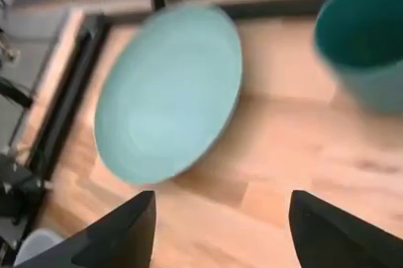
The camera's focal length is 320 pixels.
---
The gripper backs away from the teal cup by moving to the left.
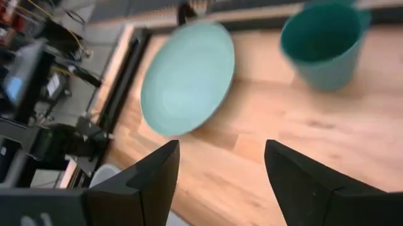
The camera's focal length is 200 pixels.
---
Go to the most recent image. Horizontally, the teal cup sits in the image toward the right.
